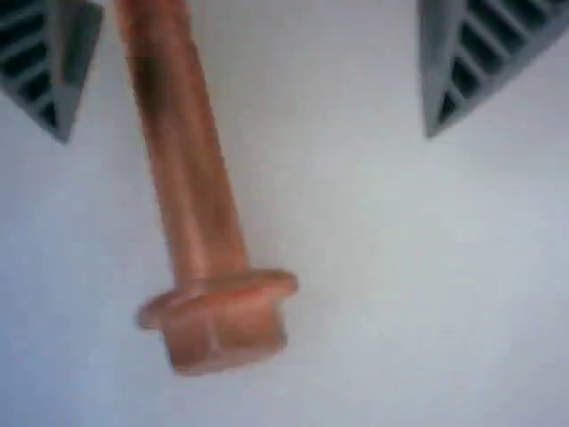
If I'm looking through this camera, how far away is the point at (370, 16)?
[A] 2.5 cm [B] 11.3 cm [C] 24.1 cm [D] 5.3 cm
B
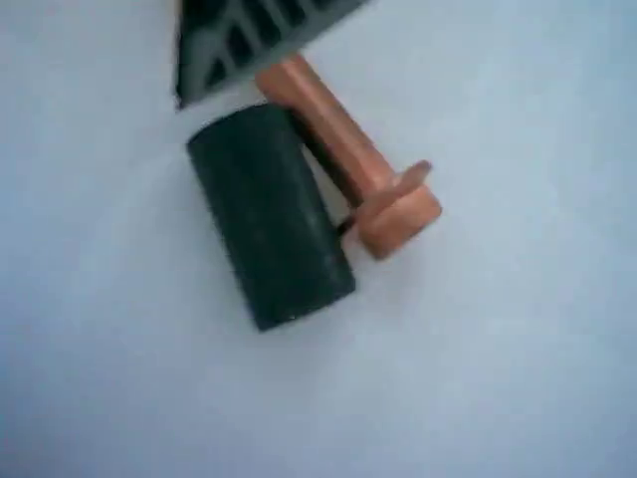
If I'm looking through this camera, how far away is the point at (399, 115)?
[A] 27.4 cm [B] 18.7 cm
B
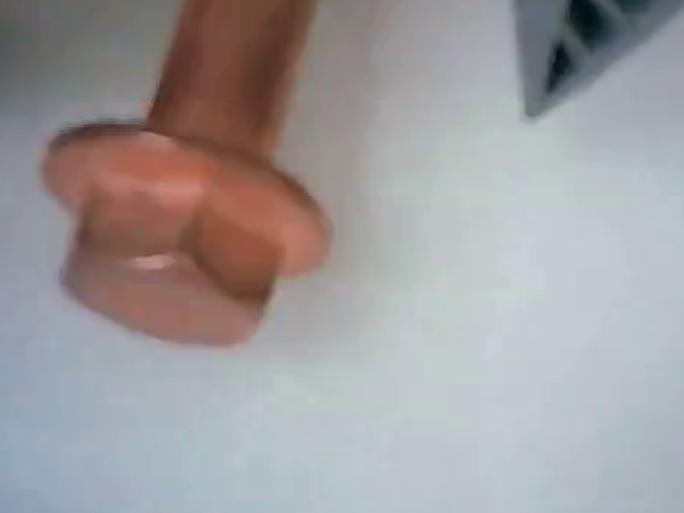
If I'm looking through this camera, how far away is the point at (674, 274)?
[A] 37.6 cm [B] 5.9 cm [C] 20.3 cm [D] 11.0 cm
D
